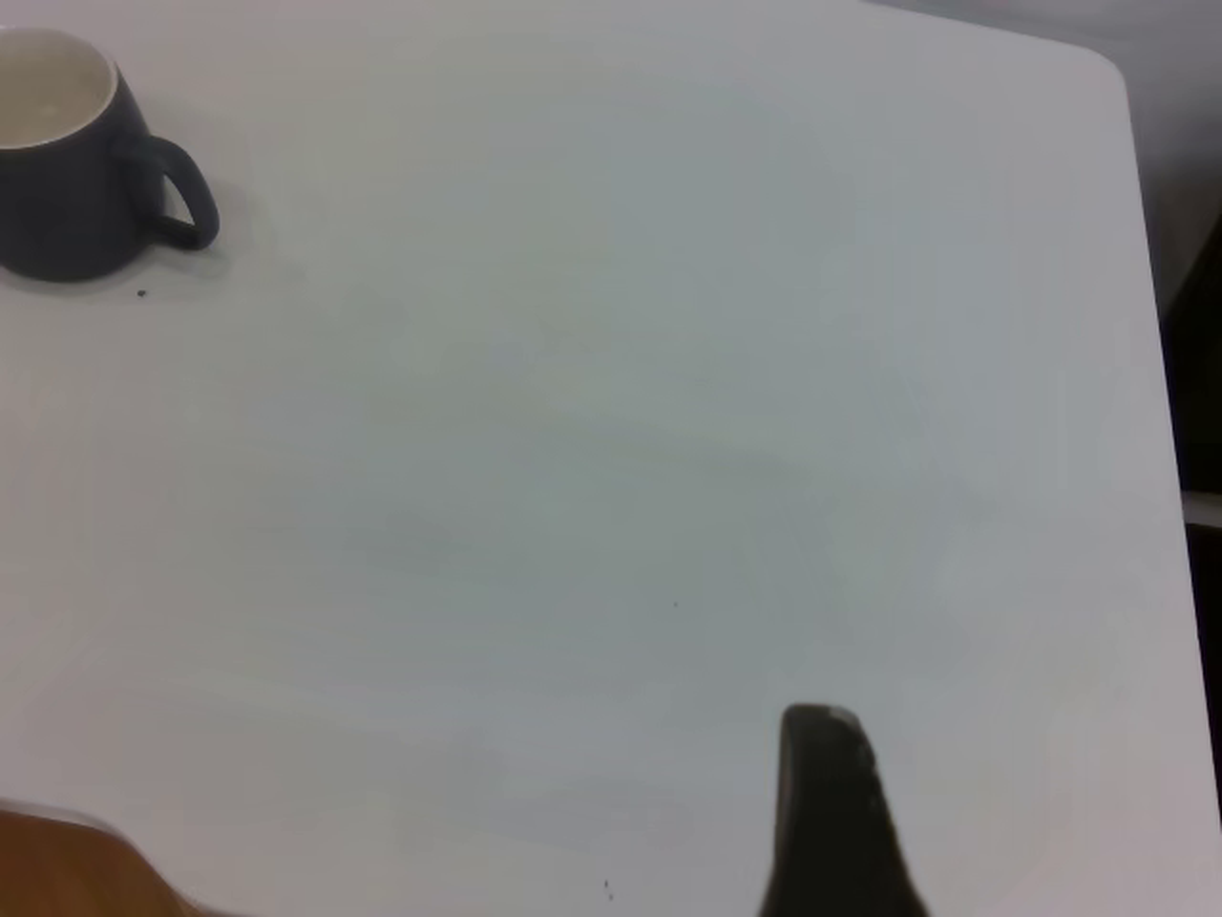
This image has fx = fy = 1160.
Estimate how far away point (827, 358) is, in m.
0.592
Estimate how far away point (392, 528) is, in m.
0.518
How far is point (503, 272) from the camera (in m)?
0.599
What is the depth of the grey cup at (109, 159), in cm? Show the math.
Real span ≈ 10.0 cm
Endpoints: (109, 58), (109, 274)
Span in pixels = 274 - 58 = 216 px
Depth = focal length · real span / span in pixels = 1160 · 10.0 / 216 = 53.7 cm
